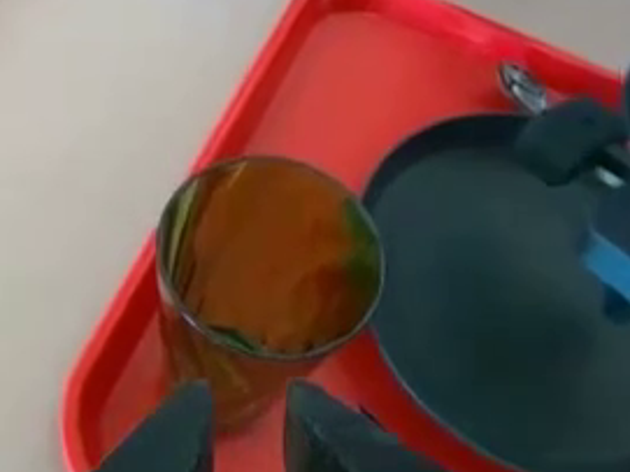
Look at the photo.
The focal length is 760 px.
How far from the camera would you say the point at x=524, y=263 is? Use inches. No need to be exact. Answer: 19
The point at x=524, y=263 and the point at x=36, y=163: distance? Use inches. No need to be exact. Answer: 12
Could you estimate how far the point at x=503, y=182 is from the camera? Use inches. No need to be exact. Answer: 20
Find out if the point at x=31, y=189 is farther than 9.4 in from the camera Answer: yes
